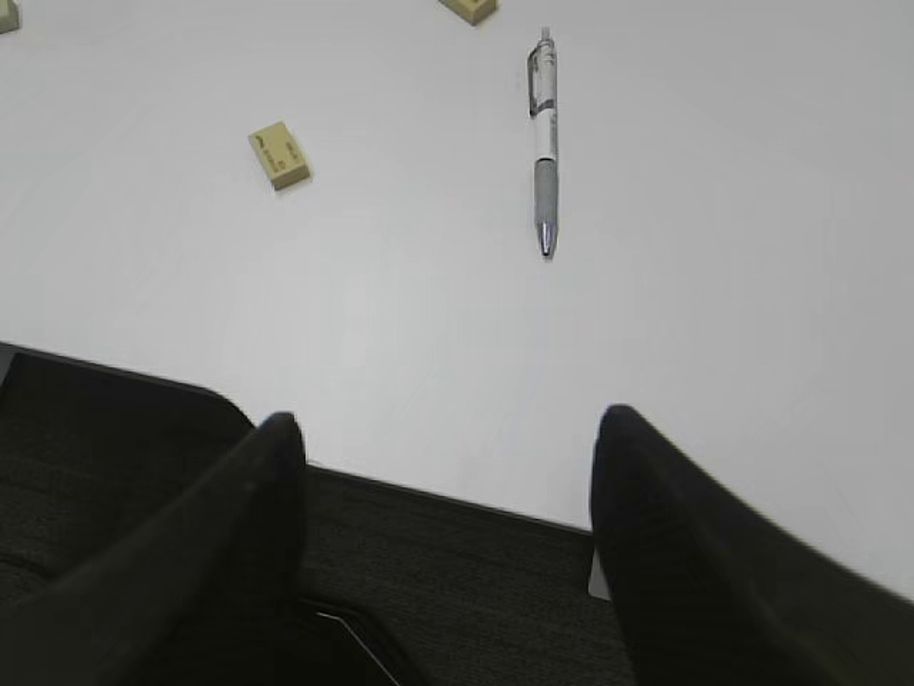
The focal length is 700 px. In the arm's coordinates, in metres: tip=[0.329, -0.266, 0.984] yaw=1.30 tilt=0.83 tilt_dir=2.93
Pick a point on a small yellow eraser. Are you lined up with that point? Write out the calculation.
Small yellow eraser: at (280, 156)
Where the gripper would land if lowered vertically: (481, 595)
Offset right in the image ≈ -0.099 m
Offset up in the image ≈ 0.203 m
Image right, in the arm's axes = (cos(yaw), sin(yaw)) = (cos(1.30), sin(1.30)) = (0.267, 0.964)
Image up, in the arm's axes = (-sin(yaw), cos(yaw)) = (-0.964, 0.267)
Move = offset right × image right + offset up × image up = -0.099 × (0.267, 0.964) + 0.203 × (-0.964, 0.267) = (-0.222, -0.041) m
Goal = tip + move = (0.329, -0.266) + (-0.222, -0.041) = (0.107, -0.307) m
Length of the move = √((-0.222)² + (-0.041)²) = 0.226 m
Lined up (within 0.02 m)? 0.226 ≥ 0.02, so no
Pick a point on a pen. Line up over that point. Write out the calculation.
Pen: at (540, 63)
Where the gripper would land if lowered vertically: (481, 595)
Offset right in the image ≈ 0.044 m
Offset up in the image ≈ 0.263 m
Image right, in the arm's axes = (cos(yaw), sin(yaw)) = (cos(1.30), sin(1.30)) = (0.267, 0.964)
Image up, in the arm's axes = (-sin(yaw), cos(yaw)) = (-0.964, 0.267)
Move = offset right × image right + offset up × image up = 0.044 × (0.267, 0.964) + 0.263 × (-0.964, 0.267) = (-0.242, 0.113) m
Goal = tip + move = (0.329, -0.266) + (-0.242, 0.113) = (0.087, -0.153) m
Length of the move = √((-0.242)² + 0.113²) = 0.267 m
Lined up already (within 0.02 m)? 0.267 ≥ 0.02, so no
